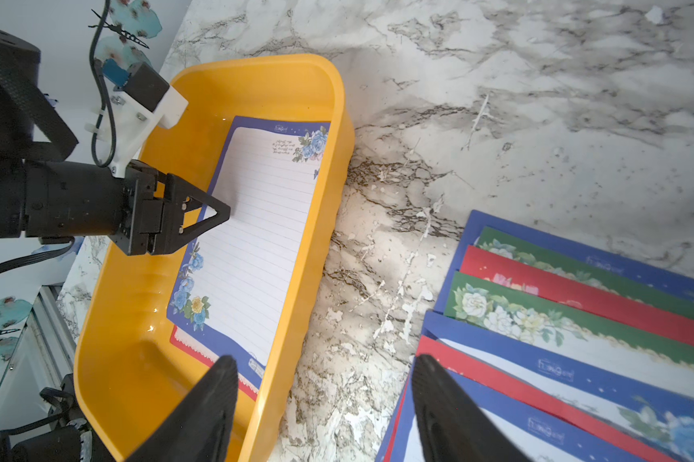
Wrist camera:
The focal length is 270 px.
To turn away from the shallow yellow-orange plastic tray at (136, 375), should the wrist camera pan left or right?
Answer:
right
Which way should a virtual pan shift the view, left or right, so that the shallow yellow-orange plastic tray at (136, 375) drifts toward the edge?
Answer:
right
